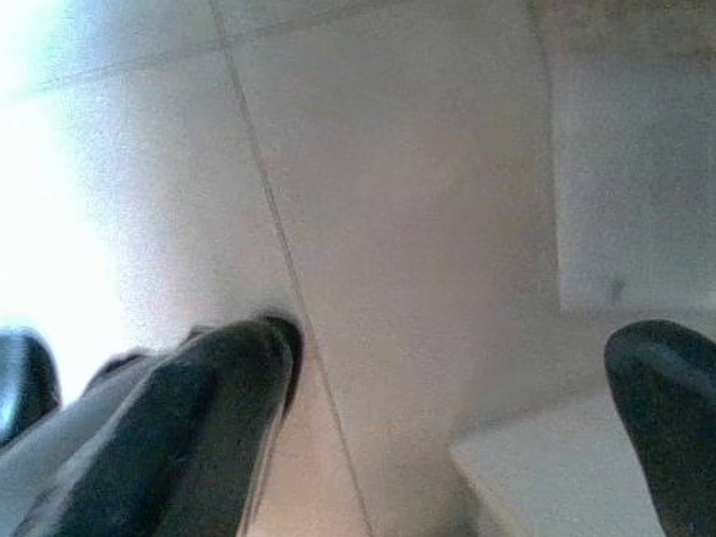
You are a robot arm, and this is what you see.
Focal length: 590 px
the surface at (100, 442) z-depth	7 centimetres
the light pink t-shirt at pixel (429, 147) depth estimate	not visible
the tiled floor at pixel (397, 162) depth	63 centimetres
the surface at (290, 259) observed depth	63 centimetres
